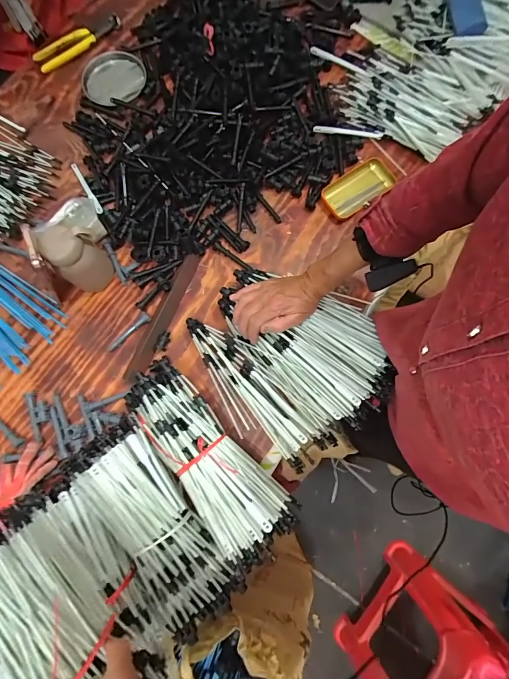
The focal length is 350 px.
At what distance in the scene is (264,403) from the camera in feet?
1.950

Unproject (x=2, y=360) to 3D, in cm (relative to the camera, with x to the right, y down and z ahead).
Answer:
(-47.1, 3.9, 65.5)

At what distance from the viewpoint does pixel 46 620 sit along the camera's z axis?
348 millimetres

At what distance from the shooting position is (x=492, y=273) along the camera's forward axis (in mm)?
245

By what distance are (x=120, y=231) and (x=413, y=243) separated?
21.15 inches

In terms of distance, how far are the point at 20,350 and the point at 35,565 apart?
0.419 m

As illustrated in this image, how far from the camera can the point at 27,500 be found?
532 mm

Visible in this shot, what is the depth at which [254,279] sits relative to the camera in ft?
2.067

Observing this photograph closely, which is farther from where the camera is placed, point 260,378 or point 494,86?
point 494,86

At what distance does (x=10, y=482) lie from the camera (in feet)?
1.948

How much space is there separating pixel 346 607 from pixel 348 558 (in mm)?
172

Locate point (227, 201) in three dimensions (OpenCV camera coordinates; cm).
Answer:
(-5.5, -27.8, 70.6)

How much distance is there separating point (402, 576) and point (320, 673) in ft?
1.411

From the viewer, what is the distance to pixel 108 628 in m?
0.390

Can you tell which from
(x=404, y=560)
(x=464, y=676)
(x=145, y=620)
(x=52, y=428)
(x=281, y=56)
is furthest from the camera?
(x=404, y=560)

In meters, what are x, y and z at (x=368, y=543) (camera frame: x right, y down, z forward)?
(0.442, 0.788, 1.354)

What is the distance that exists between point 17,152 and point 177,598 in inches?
36.48

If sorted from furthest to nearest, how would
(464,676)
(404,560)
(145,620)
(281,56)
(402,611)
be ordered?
(402,611)
(404,560)
(464,676)
(281,56)
(145,620)

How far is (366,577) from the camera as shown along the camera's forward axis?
132.5cm

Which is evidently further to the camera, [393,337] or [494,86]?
[494,86]

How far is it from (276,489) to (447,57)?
3.228 ft

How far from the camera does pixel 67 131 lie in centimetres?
77.2

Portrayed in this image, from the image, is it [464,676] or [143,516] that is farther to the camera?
[464,676]
